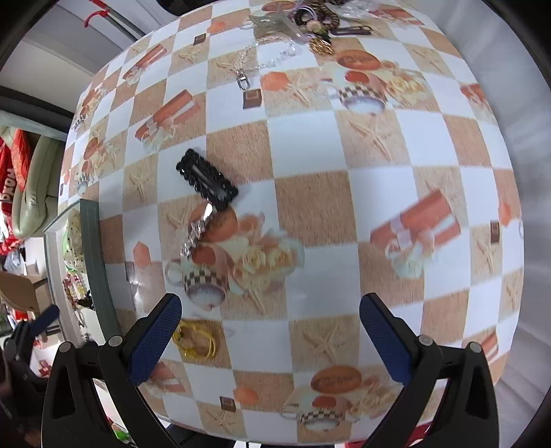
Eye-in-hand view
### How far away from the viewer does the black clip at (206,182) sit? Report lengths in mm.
~191 millimetres

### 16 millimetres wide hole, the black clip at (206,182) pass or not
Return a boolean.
false

